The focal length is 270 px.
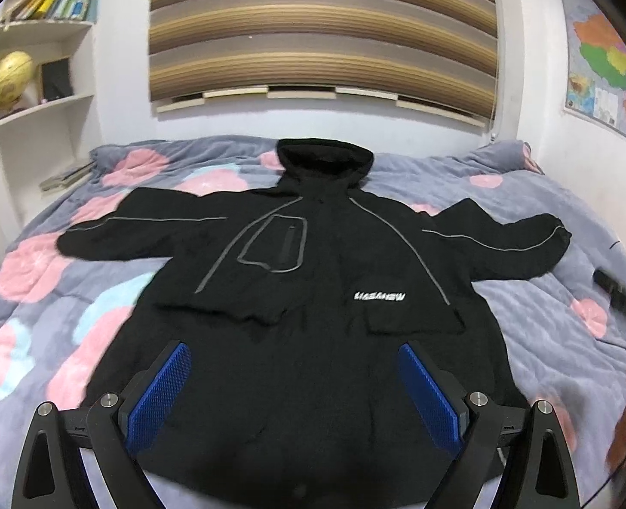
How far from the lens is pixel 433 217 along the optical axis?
0.574 meters

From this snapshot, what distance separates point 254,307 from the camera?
0.322 meters

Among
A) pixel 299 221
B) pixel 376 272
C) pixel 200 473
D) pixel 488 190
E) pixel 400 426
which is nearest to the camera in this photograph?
pixel 200 473

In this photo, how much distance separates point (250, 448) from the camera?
19.5cm

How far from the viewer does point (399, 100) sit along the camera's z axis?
2.730ft

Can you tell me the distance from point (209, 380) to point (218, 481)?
109 mm

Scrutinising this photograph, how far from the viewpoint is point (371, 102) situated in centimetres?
86.9

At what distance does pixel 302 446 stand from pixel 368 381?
0.326 ft

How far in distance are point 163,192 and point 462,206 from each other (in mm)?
686

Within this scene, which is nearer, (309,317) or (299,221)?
(309,317)

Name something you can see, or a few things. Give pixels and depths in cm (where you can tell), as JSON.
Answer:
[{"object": "white wall", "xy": [121, 120], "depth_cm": 79.3}, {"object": "shelves", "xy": [44, 103]}, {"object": "black coat", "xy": [302, 318], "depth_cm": 32.7}, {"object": "map", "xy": [603, 72]}]

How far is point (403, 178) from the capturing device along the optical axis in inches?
31.97

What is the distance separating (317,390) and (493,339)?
0.834ft

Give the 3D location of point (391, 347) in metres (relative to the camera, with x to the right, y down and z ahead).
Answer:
(0.095, 0.109, 0.293)

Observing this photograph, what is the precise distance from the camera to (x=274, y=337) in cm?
29.1

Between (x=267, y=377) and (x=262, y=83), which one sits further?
(x=262, y=83)

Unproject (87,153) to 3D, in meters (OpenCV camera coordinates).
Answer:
(-1.018, -0.484, 0.823)

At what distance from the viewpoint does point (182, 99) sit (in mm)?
782
